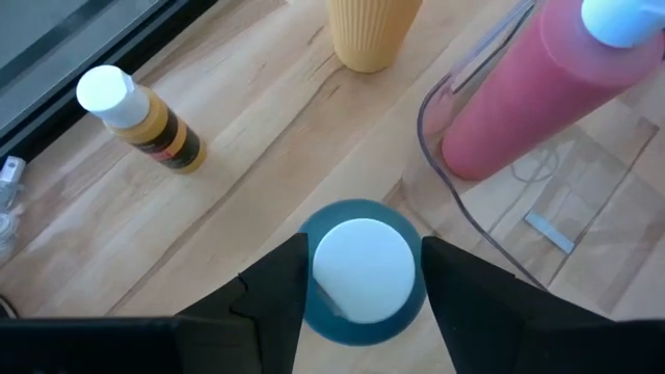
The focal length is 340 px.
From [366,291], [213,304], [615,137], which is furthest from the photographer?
[615,137]

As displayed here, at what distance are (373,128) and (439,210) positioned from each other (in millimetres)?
83

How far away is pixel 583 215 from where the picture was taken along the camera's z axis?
0.833 feet

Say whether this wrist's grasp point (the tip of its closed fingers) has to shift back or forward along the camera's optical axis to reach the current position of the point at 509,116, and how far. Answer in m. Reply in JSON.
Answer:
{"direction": "forward", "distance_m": 0.060}

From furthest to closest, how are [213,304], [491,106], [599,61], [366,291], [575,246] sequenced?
1. [575,246]
2. [491,106]
3. [599,61]
4. [366,291]
5. [213,304]

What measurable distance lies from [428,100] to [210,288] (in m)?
0.224

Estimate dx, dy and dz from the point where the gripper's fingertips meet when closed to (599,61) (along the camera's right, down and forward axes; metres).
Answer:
(0.091, -0.068, 0.018)

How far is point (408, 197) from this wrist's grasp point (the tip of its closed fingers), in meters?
0.156

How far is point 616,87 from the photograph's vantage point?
130 millimetres

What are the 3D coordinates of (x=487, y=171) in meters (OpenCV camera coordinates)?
(0.107, -0.013, 0.236)

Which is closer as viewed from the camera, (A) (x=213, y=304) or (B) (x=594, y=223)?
(A) (x=213, y=304)

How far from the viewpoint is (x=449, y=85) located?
281 mm

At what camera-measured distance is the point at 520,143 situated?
185 mm

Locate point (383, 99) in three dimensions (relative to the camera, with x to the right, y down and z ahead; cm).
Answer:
(4.0, -7.5, 27.8)

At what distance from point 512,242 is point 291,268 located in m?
0.221

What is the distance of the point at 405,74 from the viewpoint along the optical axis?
283mm

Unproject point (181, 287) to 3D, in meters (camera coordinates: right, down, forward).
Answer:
(-0.112, 0.070, 0.242)

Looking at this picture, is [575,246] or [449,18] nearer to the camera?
[575,246]

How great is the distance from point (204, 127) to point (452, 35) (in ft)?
0.741

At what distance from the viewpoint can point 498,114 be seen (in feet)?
0.581

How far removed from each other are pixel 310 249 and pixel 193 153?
0.180 m

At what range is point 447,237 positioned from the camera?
0.823ft

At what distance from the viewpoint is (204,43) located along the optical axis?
291 millimetres

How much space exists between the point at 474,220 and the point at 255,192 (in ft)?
0.550

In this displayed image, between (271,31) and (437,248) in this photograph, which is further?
(271,31)

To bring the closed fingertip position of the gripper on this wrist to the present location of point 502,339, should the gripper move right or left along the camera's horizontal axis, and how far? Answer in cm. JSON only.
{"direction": "right", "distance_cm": 2.2}

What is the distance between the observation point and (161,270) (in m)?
0.245
